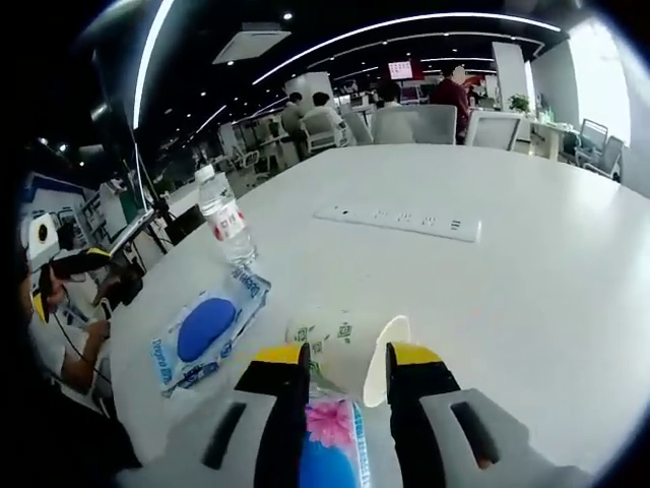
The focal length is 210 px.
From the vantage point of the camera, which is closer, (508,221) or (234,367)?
(234,367)

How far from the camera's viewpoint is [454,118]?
703 mm

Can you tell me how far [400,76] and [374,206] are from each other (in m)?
3.079

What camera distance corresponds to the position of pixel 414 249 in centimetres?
28.2

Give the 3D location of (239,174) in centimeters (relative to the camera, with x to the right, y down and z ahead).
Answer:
(-228.9, -161.0, 411.8)

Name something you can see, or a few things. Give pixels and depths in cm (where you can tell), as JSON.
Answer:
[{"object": "white power strip", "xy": [396, 219], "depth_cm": 35.2}, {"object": "paper cup", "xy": [340, 338], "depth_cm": 13.2}, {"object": "white table", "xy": [528, 264], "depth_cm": 20.0}, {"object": "blue tissue pack", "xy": [330, 452]}, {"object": "bottle", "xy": [225, 219], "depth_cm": 28.7}]

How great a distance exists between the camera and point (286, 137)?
131.90 inches

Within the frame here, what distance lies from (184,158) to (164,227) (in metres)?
3.883

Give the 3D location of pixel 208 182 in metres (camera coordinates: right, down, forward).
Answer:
(-0.203, -0.099, 0.267)

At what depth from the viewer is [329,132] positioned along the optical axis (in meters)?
2.669

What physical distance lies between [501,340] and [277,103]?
6.149 metres

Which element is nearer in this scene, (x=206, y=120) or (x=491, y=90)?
(x=491, y=90)

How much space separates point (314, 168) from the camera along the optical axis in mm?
770

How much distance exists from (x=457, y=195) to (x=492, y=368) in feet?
1.086

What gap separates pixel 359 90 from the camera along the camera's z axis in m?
2.951

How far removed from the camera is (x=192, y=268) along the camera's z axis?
395 mm

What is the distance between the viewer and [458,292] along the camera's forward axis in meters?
0.209

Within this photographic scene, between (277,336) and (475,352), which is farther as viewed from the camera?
(277,336)
